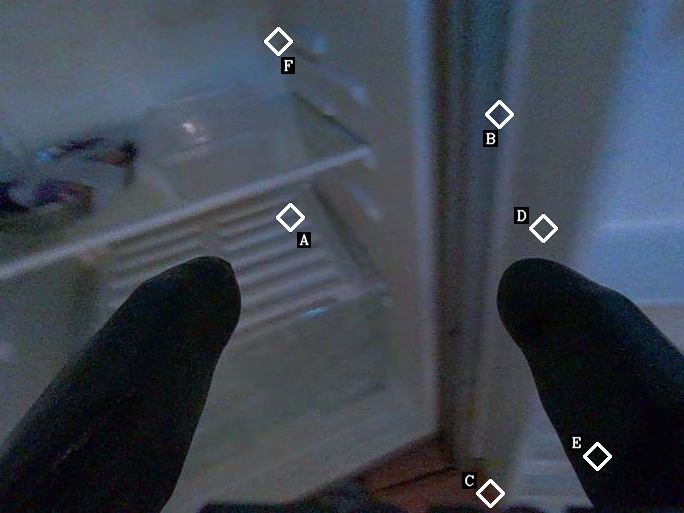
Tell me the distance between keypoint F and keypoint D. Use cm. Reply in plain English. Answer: Looks like 39.1 centimeters.
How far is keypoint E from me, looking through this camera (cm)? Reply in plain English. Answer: About 7.2 centimeters from the camera.
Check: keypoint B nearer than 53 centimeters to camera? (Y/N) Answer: Y.
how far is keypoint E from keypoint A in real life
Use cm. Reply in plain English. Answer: About 53.8 centimeters, straight-line.
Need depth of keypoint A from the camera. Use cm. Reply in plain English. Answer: Estimated at 59.0 centimeters.
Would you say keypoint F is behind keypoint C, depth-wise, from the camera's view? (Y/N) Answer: N.
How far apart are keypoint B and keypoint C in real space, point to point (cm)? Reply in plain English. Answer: roughly 53.1 centimeters
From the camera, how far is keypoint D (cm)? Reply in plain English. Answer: Depth: 28.3 centimeters.
